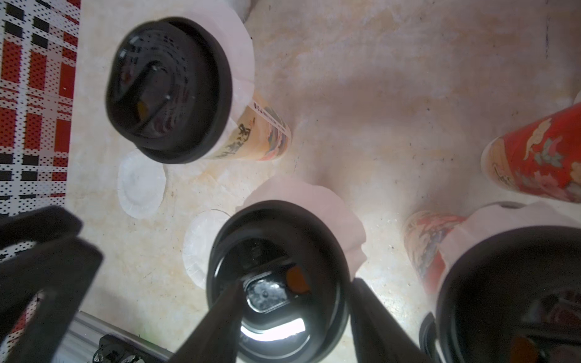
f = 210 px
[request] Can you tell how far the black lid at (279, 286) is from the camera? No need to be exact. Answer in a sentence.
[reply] The distance from the camera to the black lid at (279, 286) is 11 centimetres.
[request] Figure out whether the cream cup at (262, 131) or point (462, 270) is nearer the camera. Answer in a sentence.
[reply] Between point (462, 270) and the cream cup at (262, 131), the one more in the foreground is point (462, 270).
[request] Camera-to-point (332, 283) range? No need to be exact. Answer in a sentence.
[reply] Point (332, 283) has a depth from the camera of 10 centimetres.
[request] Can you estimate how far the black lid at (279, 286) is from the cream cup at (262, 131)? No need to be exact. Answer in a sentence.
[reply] The estimated distance from the black lid at (279, 286) to the cream cup at (262, 131) is 13 centimetres.
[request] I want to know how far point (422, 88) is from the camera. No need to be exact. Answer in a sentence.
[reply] The picture puts point (422, 88) at a depth of 25 centimetres.
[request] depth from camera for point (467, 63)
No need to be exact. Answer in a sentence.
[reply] Point (467, 63) has a depth from the camera of 24 centimetres.
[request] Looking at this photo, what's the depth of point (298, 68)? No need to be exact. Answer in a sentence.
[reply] Point (298, 68) sits 30 centimetres from the camera.
